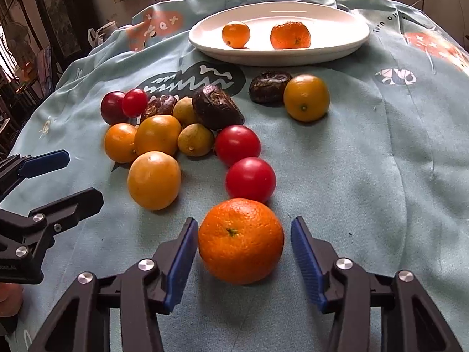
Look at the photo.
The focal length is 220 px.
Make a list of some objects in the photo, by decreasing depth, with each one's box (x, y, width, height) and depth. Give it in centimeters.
white mug: [88, 21, 29, 27]; 91.0 cm
white oval plate: [189, 2, 181, 65]; 26.3 cm
red cherry tomato: [100, 91, 29, 35]; 19.6 cm
red cherry tomato: [122, 88, 26, 30]; 19.1 cm
brown dried date: [141, 94, 36, 27]; 18.5 cm
brown dried date: [249, 71, 43, 33]; 17.6 cm
yellow tomato: [104, 123, 33, 40]; 16.0 cm
yellow tomato: [134, 115, 47, 40]; 15.3 cm
brown dried date: [192, 84, 53, 47]; 15.0 cm
yellow tomato: [283, 74, 47, 48]; 14.9 cm
red cherry tomato: [215, 125, 46, 41]; 14.1 cm
yellow tomato: [127, 151, 54, 60]; 12.7 cm
red cherry tomato: [225, 157, 51, 46]; 12.1 cm

